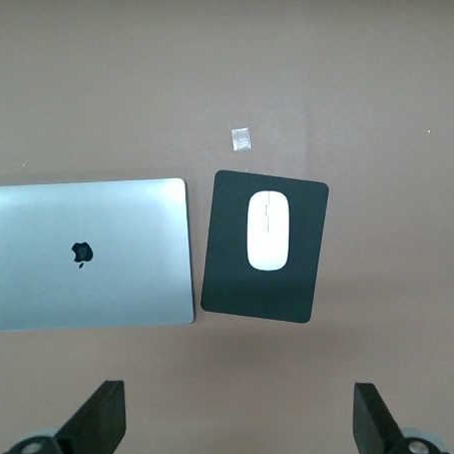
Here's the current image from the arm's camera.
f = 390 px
Operator: how far to the small pale scrap seen at column 241, row 140 from the fingertips
Robot: 0.436 meters
